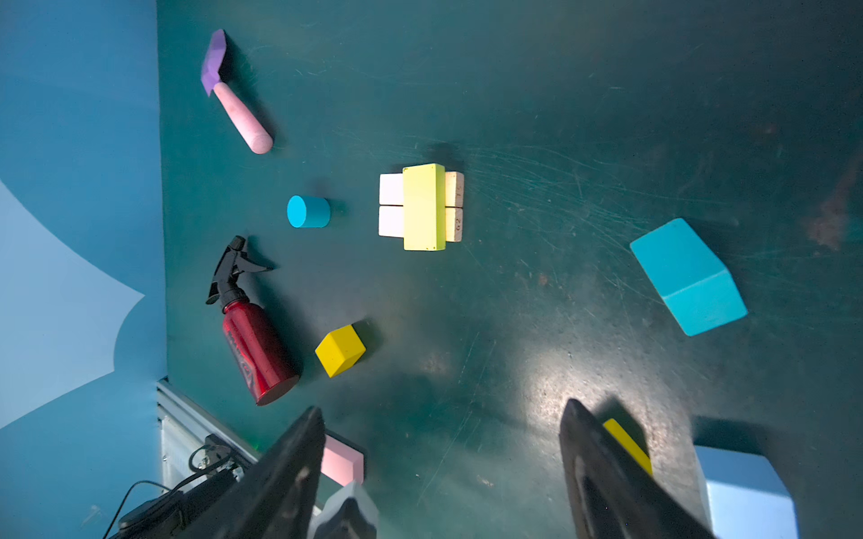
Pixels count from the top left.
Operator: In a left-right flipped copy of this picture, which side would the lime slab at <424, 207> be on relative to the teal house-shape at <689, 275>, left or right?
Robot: right
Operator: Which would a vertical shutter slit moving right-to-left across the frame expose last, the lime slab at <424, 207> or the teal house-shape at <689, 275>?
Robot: the lime slab
